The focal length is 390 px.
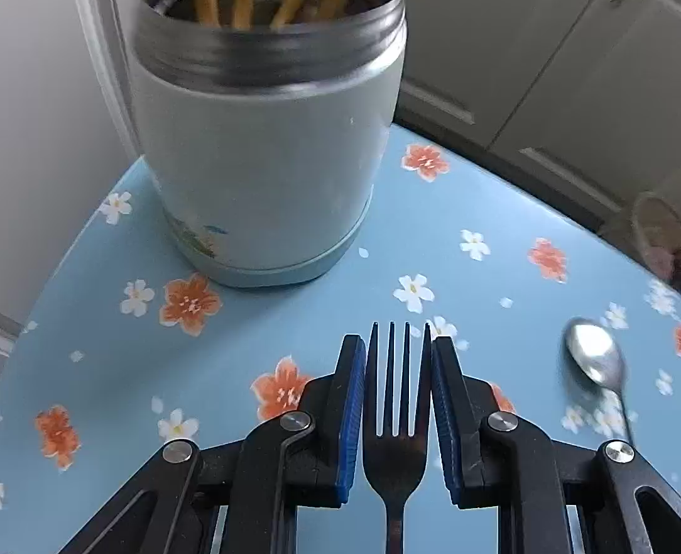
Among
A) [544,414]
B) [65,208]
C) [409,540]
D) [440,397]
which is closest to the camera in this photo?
[440,397]

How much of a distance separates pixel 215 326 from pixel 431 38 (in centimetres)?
73.0

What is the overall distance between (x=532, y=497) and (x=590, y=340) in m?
0.178

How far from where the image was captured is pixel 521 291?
0.204m

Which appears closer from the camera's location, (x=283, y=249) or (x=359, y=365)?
(x=359, y=365)

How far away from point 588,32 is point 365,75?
2.218 feet

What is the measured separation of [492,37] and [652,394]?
2.201 ft

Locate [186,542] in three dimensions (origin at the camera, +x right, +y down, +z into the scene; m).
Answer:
(-0.030, 0.048, 0.055)

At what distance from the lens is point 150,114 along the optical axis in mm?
96

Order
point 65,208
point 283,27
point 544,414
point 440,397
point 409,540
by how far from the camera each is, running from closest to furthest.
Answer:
point 283,27
point 440,397
point 409,540
point 544,414
point 65,208

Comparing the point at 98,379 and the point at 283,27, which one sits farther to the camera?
the point at 98,379

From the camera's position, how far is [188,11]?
0.339 ft

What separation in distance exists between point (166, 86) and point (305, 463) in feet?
0.309

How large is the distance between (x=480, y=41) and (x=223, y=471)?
2.566 feet

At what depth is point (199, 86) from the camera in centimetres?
8.2

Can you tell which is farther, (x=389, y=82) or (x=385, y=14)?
(x=389, y=82)

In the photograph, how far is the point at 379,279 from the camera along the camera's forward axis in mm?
195

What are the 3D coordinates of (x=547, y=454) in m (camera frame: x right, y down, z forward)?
(0.041, 0.037, 0.065)

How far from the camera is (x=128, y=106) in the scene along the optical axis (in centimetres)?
36.4

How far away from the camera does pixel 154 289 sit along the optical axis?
176 millimetres

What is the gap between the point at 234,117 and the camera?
8.9cm

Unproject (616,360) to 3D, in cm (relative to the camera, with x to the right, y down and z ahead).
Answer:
(16.5, 5.3, 18.7)

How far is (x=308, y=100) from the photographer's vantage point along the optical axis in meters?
0.089
